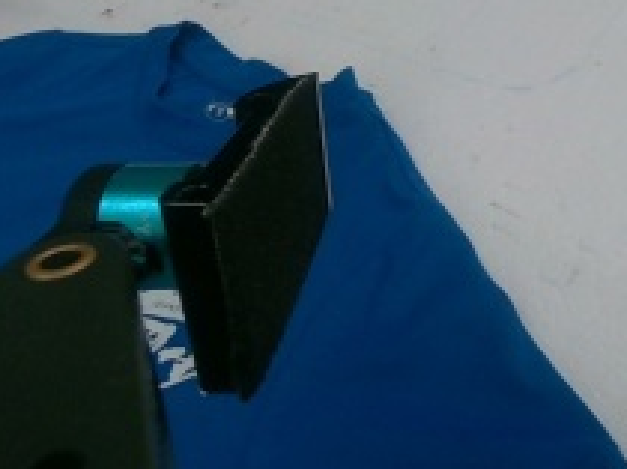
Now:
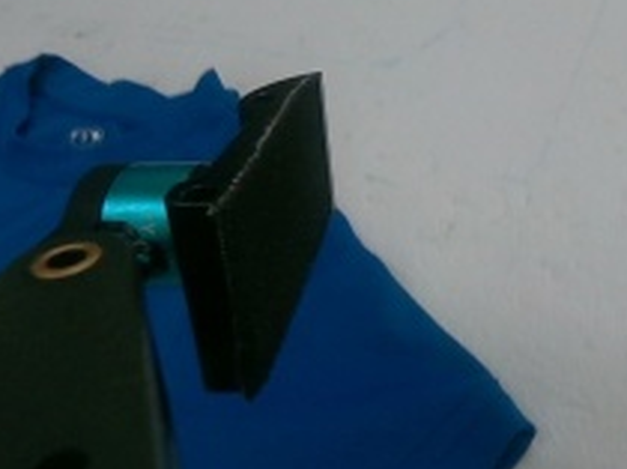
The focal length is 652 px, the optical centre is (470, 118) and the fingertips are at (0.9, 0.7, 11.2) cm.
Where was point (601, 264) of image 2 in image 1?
out of view
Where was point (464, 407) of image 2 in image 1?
[581, 466]
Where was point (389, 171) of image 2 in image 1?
[515, 202]
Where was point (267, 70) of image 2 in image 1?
[397, 74]
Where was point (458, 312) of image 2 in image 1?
[578, 364]
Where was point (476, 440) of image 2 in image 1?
out of view
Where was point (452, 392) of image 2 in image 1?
[568, 447]
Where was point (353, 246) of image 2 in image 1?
[478, 275]
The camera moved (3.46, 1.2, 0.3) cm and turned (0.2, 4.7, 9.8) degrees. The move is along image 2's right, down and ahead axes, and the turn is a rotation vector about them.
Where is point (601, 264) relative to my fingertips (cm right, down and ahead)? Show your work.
Match in image 1: out of view, so can't triangulate
Estimated depth ≈ 21.1 cm
Right of the camera = (x - centre x) * depth / focal length = (601 - 470) * 21.1 / 652 = 4.2 cm
Down from the camera = (y - centre y) * depth / focal length = (264 - 118) * 21.1 / 652 = 4.7 cm
From the fingertips = (right, down, depth) - fingertips = (4.2, 4.7, 21.1) - (0.9, 0.7, 11.2) = (3.3, 4.0, 9.9) cm
Between the fingers? no
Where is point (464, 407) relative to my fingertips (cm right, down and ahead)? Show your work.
Match in image 1: (581, 466)
Lens distortion: small
Corrected for the turn = (581, 466) rotated by (-0.2, -4.7, -9.8) degrees = (584, 445)
Shift in x = 584 - 464 = 120 px
Pixels from centre = 584 - 470 = 114 px
Depth = (focal length * move right - pixels from centre * move ahead) / shift = (652 * 3.46 - 114 * 0.3) / 120 = (2255.92 - 34.2) / 120 = 2221.72 / 120 = 18.5 cm
Right of the camera = (x - centre x) * depth / focal length = (464 - 470) * 18.5 / 652 = -0.2 cm
Down from the camera = (y - centre y) * depth / focal length = (407 - 118) * 18.5 / 652 = 8.2 cm
From the fingertips = (right, down, depth) - fingertips = (-0.2, 8.2, 18.5) - (0.9, 0.7, 11.2) = (-1.1, 7.5, 7.3) cm
Between the fingers? no
